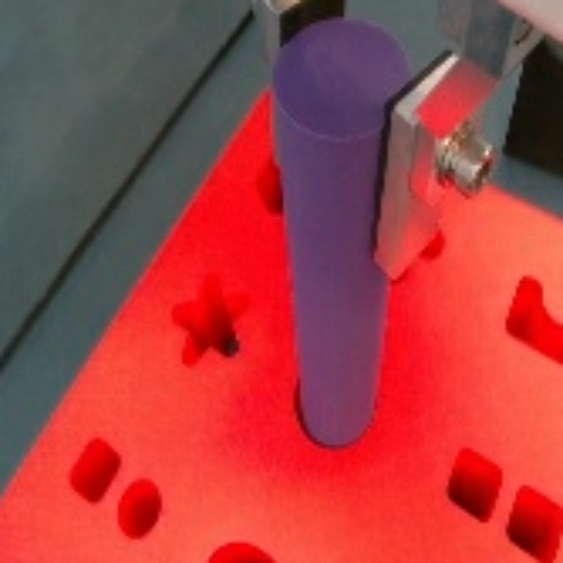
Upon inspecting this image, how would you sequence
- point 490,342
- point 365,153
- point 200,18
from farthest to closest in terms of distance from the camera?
point 200,18, point 490,342, point 365,153

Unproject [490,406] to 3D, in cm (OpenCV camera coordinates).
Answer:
(8.7, 3.9, 21.4)

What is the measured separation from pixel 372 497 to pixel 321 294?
0.280ft

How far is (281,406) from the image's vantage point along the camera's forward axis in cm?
22.6

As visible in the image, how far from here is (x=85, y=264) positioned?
334 mm

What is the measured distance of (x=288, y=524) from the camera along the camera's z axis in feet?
0.68

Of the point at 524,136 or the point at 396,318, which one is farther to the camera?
the point at 524,136

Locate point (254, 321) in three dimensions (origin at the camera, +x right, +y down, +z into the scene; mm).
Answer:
(-12, 14, 246)

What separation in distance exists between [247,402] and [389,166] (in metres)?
0.13

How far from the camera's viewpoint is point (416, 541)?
197 millimetres

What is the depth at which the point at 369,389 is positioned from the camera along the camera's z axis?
0.20m

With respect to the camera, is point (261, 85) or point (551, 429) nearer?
point (551, 429)

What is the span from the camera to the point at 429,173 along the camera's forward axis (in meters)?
0.11

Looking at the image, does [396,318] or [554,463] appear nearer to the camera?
[554,463]

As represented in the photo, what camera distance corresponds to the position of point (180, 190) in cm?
35.0

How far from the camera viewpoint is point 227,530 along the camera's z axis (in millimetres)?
208

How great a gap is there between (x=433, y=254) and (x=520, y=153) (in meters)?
0.11

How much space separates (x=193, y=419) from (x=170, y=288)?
0.05 metres

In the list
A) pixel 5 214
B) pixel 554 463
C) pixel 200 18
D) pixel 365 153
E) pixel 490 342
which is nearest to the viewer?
pixel 365 153

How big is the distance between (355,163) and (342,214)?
1.2cm

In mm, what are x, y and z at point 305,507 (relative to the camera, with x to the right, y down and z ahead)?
(10, 67, 208)

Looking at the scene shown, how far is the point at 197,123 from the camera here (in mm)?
373

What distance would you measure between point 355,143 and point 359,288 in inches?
1.54
